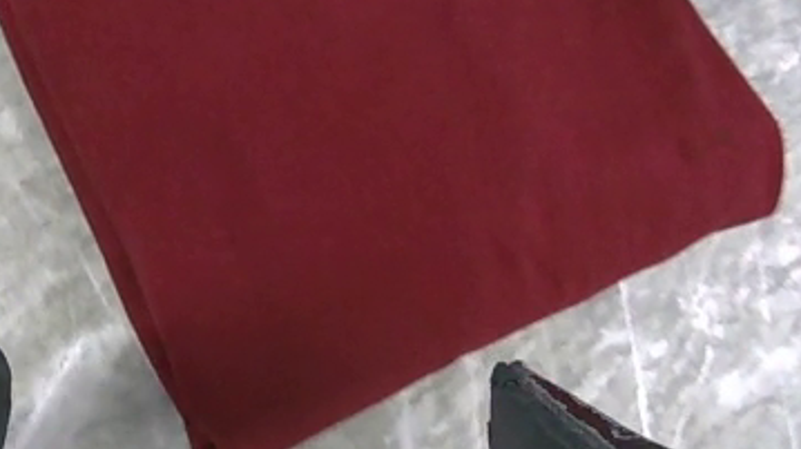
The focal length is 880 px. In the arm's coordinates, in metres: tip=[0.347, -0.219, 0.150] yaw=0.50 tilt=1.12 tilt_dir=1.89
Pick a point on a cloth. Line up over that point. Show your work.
Cloth: at (369, 103)
Where the gripper would land: (118, 415)
Error right in the image ~ 0.080 m
Error up in the image ~ 0.110 m
Image right, in the arm's axes = (cos(yaw), sin(yaw)) = (cos(0.50), sin(0.50)) = (0.878, 0.479)
Image up, in the arm's axes = (-sin(yaw), cos(yaw)) = (-0.479, 0.878)
Move = error right * image right + error up * image up = 0.080 * (0.878, 0.479) + 0.110 * (-0.479, 0.878) = (0.018, 0.135) m
Goal = tip + move = (0.347, -0.219) + (0.018, 0.135) = (0.365, -0.084) m
Distance to move = sqrt(0.018**2 + 0.135**2) = 0.136 m
Already lined up (within 0.02 m)? 0.136 >= 0.02, so no
